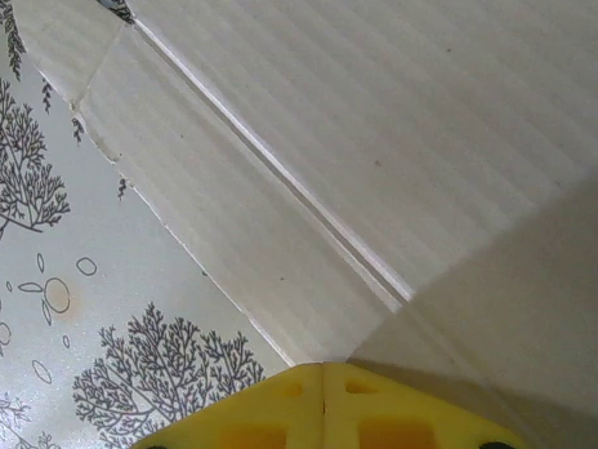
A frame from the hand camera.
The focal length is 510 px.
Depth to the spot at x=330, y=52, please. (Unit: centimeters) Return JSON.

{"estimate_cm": 8.8}

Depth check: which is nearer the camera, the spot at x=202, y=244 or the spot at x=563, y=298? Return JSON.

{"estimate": "spot at x=563, y=298"}

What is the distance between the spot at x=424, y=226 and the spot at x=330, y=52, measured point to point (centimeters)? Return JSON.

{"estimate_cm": 3.5}

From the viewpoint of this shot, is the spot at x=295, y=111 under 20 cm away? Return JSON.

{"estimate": true}

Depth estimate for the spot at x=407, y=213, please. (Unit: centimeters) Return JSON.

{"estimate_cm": 8.5}

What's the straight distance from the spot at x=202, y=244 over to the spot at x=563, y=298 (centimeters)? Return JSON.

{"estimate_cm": 6.8}

